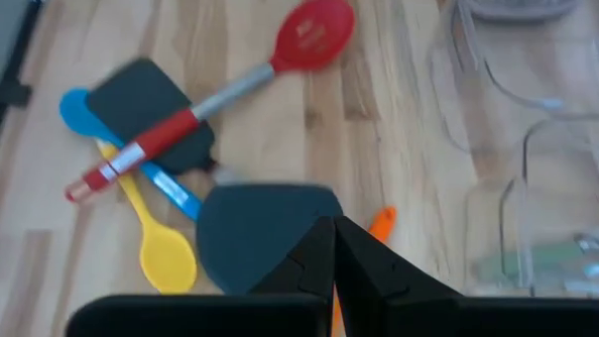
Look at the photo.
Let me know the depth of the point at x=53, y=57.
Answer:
Around 0.380 m
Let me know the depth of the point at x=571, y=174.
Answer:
Around 0.332 m
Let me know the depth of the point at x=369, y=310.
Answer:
Around 0.064 m
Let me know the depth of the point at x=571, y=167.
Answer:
Around 0.334 m
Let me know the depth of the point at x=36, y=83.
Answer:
Around 0.367 m
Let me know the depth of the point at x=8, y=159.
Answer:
Around 0.332 m
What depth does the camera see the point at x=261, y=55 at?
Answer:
Around 0.384 m
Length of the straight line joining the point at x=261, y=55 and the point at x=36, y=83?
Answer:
Around 0.254 m
